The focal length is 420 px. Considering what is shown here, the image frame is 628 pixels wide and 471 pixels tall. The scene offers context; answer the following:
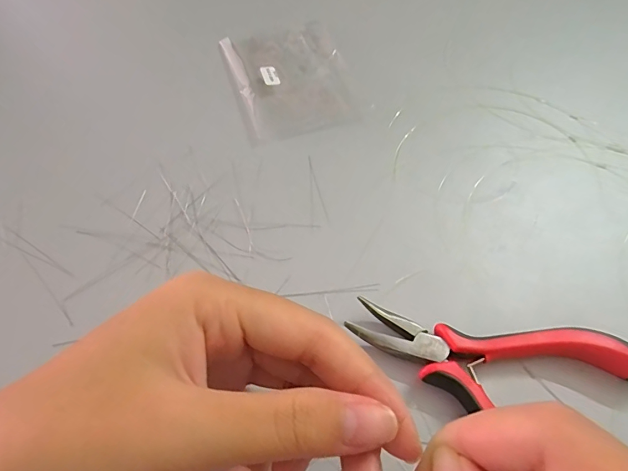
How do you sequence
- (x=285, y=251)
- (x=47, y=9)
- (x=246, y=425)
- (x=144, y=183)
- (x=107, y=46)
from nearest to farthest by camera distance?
1. (x=246, y=425)
2. (x=285, y=251)
3. (x=144, y=183)
4. (x=47, y=9)
5. (x=107, y=46)

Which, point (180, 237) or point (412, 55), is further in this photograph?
point (412, 55)

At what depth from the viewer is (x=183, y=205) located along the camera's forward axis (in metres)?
0.232

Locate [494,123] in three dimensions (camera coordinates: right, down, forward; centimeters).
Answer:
(11.1, -6.9, 26.2)

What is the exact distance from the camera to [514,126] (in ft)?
0.861

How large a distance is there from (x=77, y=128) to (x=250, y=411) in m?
0.417

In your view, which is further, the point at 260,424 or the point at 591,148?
the point at 591,148

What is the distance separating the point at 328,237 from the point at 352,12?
2.210 ft

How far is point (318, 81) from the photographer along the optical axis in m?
0.283

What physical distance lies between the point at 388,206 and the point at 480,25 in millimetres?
782

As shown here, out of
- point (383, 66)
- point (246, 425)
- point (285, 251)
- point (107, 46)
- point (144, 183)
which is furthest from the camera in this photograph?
point (383, 66)

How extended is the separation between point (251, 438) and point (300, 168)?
0.547 ft

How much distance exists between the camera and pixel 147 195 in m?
0.237

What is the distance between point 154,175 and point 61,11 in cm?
27.1

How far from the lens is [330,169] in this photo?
0.245m

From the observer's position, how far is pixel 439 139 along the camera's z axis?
0.253 metres

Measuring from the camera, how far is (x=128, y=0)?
0.460 m

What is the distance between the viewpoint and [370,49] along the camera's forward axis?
0.807 metres

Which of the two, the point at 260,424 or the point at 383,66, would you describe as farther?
the point at 383,66

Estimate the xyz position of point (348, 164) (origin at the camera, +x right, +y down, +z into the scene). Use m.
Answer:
(0.020, -0.042, 0.247)

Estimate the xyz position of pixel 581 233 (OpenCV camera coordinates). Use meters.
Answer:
(0.139, -0.001, 0.221)

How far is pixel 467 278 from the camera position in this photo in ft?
0.683
